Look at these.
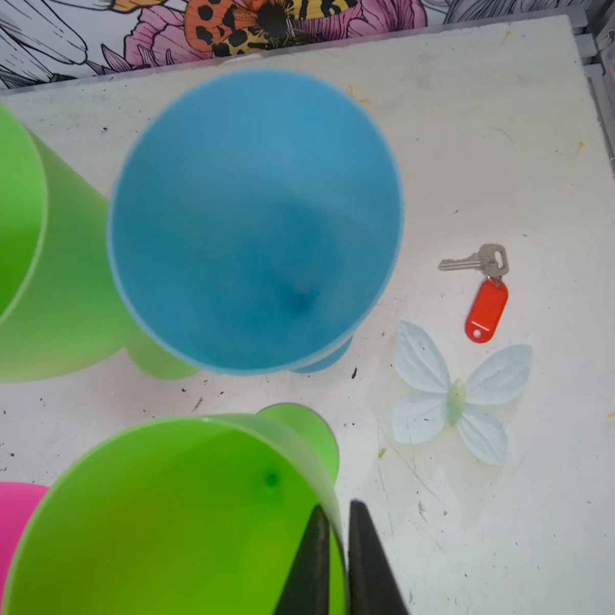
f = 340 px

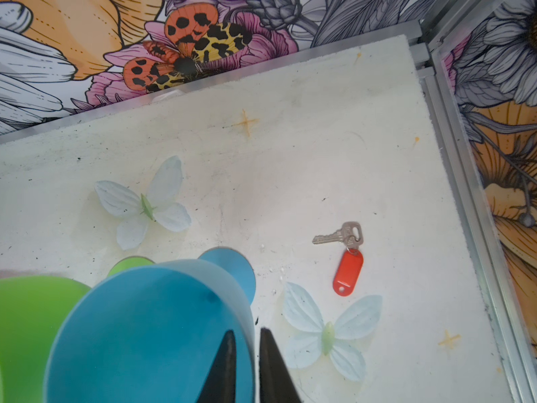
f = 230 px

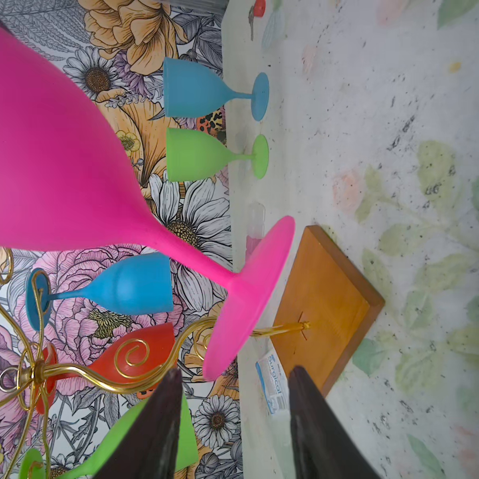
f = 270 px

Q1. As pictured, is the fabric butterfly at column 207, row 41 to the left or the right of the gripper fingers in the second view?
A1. left

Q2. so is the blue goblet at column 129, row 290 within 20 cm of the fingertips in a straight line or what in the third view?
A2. nope

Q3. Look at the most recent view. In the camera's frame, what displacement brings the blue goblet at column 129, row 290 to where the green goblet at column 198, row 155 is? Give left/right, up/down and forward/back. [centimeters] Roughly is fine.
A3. right: 8 cm, then up: 18 cm, then forward: 8 cm

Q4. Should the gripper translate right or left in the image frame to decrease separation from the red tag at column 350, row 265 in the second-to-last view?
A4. right

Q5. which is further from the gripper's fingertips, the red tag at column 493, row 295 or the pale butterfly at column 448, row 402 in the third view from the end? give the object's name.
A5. the red tag

